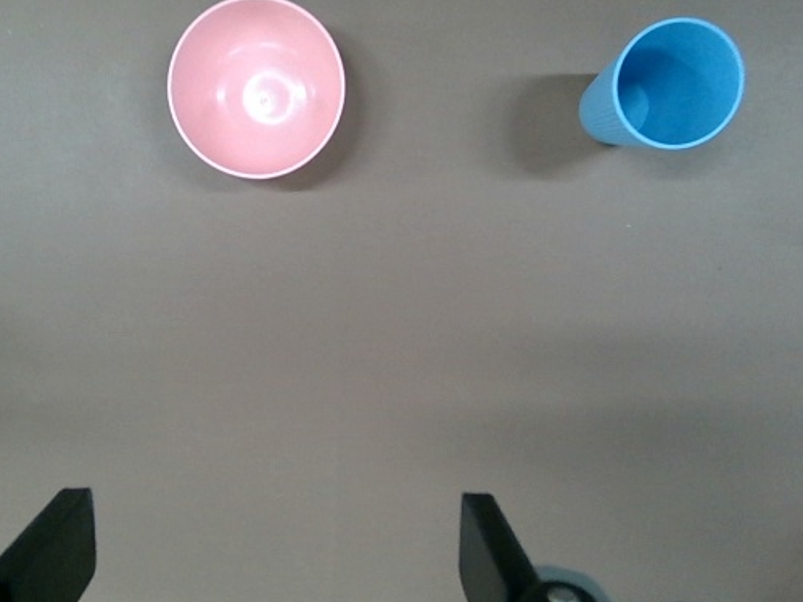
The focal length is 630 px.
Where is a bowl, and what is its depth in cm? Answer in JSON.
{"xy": [258, 74], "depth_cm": 50.7}
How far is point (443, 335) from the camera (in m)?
0.533
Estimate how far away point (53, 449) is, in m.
0.571
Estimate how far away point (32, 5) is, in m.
0.528
